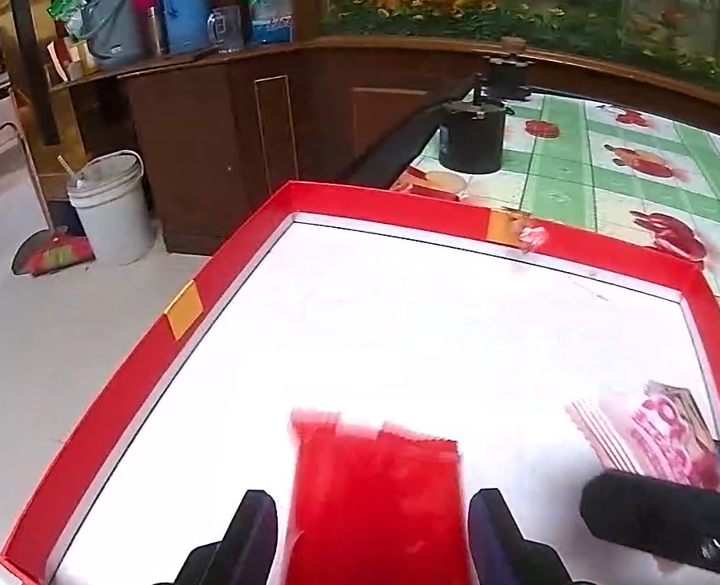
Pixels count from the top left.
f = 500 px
What's the z-distance of the point at 222,370 from the camera? -> ~21.3 cm
If you stretched a string from the point at 17,54 straight to the point at 317,376, how long would it be? -> ~224.8 cm
Camera-to-point at 613,165 range? -> ~44.8 cm
What's the depth to the point at 628,360? -> ~21.9 cm
How far is the point at 559,351 away from the point at 628,360? -> ~3.7 cm
Is the camera more than 50 cm away from the point at 317,376? -> no
Distance of the point at 17,54 from the lens? -> ~155.4 cm
